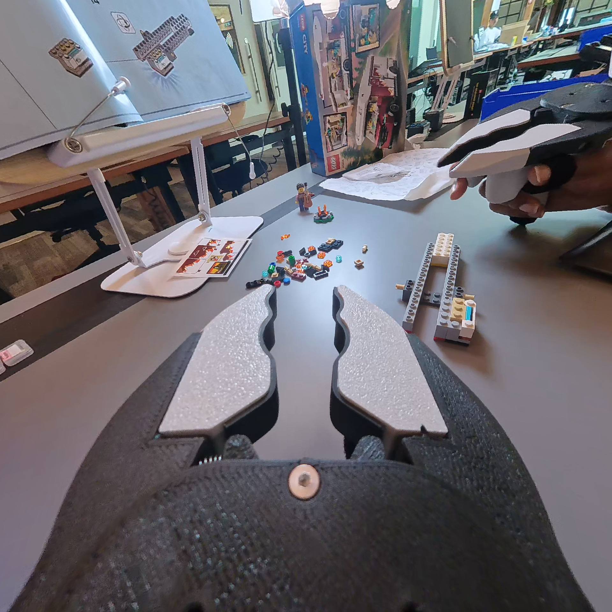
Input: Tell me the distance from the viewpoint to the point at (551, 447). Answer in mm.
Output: 139 mm
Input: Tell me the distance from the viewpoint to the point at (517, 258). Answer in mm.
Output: 262 mm
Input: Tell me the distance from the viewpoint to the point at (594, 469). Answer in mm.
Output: 129 mm
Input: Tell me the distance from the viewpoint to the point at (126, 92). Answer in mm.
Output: 253 mm
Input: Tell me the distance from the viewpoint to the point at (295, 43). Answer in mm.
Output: 477 mm
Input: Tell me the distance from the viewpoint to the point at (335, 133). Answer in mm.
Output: 539 mm
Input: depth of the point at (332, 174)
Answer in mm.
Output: 584 mm
